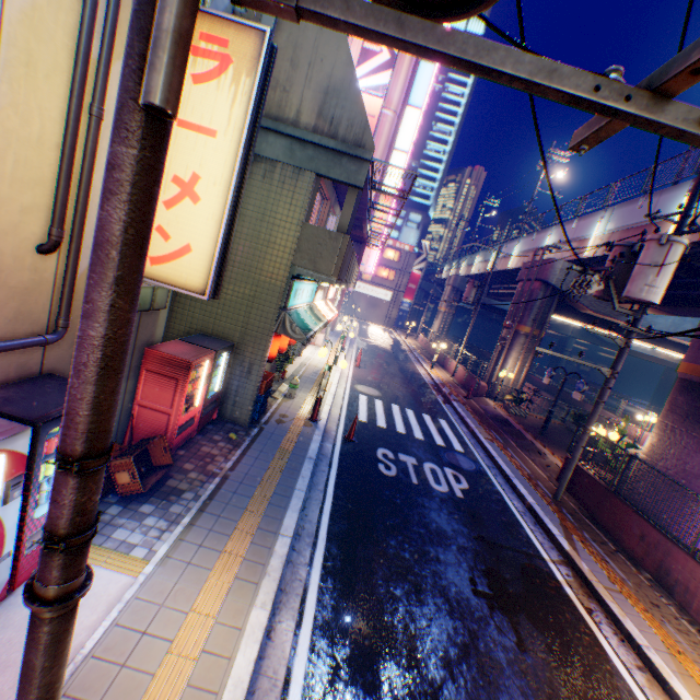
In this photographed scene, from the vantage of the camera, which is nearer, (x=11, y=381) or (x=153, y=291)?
(x=11, y=381)

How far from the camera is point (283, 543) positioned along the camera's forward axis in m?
5.76

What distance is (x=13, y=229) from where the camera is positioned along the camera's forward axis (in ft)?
11.9

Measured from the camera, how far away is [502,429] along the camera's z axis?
16516 millimetres

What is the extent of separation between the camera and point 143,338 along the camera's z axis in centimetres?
650

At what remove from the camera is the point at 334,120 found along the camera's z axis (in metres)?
7.96

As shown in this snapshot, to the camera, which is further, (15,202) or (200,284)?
(200,284)

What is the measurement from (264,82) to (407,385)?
17.4 metres

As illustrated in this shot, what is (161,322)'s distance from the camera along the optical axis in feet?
22.7

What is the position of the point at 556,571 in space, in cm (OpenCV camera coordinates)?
(448, 481, 760)

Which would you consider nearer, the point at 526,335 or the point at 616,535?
the point at 616,535

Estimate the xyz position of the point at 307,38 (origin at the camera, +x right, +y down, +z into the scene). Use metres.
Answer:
(-0.93, -6.85, 7.70)

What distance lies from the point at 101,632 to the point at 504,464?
1180cm

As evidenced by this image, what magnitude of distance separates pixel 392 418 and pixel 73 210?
11.9 m

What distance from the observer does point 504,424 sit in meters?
17.1

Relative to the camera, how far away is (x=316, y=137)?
793cm

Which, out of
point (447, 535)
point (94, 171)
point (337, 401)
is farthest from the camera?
point (337, 401)

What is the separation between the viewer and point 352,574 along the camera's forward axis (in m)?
5.83

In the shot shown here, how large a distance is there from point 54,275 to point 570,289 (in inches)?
452

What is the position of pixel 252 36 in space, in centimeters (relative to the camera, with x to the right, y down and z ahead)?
(-119, -381, 426)

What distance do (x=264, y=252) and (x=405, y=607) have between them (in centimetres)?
770

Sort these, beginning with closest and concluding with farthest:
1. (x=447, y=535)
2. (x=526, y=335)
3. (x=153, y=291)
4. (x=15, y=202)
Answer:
1. (x=15, y=202)
2. (x=153, y=291)
3. (x=447, y=535)
4. (x=526, y=335)

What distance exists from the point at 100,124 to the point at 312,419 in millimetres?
8548
